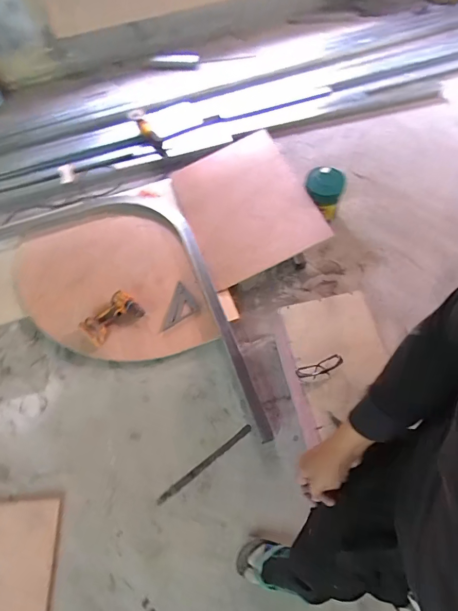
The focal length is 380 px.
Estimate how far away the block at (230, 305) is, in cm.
159.4
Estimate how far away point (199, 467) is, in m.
1.295
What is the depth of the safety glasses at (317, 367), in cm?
117.7
